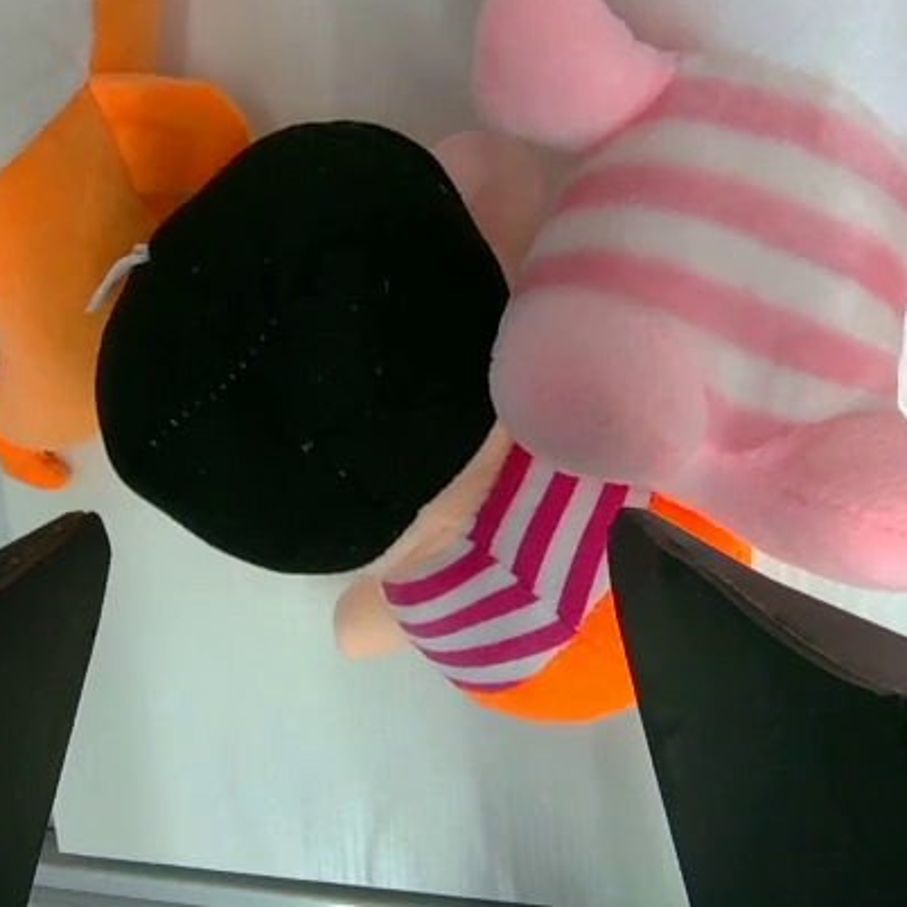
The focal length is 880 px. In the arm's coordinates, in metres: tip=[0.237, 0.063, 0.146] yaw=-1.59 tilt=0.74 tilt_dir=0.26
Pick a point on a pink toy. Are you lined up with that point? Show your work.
Pink toy: at (840, 53)
Where the gripper would land if it went straight down: (409, 470)
Gap right in the image ~ 0.081 m
Gap up in the image ~ 0.084 m
Image right, in the arm's axes = (cos(yaw), sin(yaw)) = (cos(-1.59), sin(-1.59)) = (-0.019, -1.000)
Image up, in the arm's axes = (-sin(yaw), cos(yaw)) = (1.000, -0.019)
Move = gap right * image right + gap up * image up = 0.081 * (-0.019, -1.000) + 0.084 * (1.000, -0.019) = (0.082, -0.083) m
Target = tip + move = (0.237, 0.063) + (0.082, -0.083) = (0.319, -0.020) m
Length of the move = sqrt(0.082**2 + (-0.083)**2) = 0.117 m
Lined up (within 0.02 m)? 0.117 >= 0.02, so no
